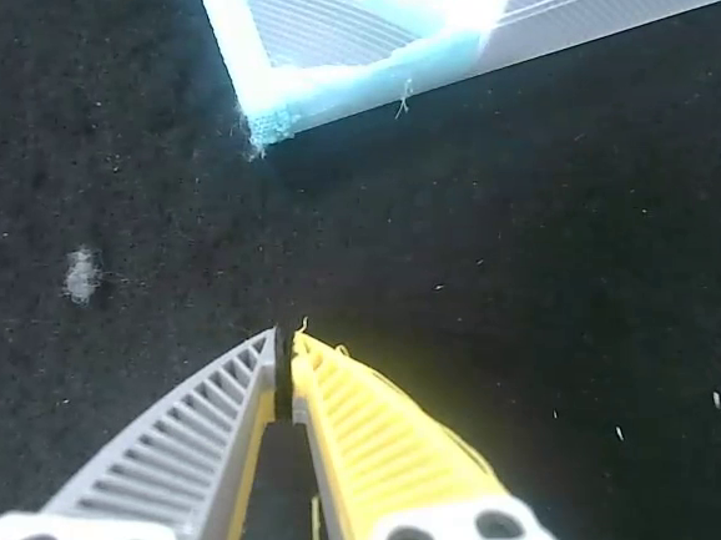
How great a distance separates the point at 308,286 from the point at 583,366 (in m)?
0.07

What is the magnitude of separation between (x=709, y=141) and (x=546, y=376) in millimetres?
83

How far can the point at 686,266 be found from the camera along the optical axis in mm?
157

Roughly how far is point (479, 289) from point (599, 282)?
32mm

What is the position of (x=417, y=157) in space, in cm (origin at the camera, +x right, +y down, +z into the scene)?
(1.6, -3.2, 16.2)

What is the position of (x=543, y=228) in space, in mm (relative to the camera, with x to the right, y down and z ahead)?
(50, -11, 158)

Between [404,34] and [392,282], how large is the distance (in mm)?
73

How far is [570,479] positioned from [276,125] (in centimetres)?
11.6

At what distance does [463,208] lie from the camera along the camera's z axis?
159 millimetres

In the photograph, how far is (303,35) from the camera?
166mm

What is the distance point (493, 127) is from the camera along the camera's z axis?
6.47 inches

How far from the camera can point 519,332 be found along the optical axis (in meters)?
0.15

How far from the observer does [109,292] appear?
0.15 m

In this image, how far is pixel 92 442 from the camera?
0.475 feet

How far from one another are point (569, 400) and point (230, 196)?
10.6 centimetres

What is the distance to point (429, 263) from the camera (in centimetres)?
15.6

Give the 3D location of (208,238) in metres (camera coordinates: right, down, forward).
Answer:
(-0.042, -0.009, 0.156)

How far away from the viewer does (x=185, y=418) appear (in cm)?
10.0
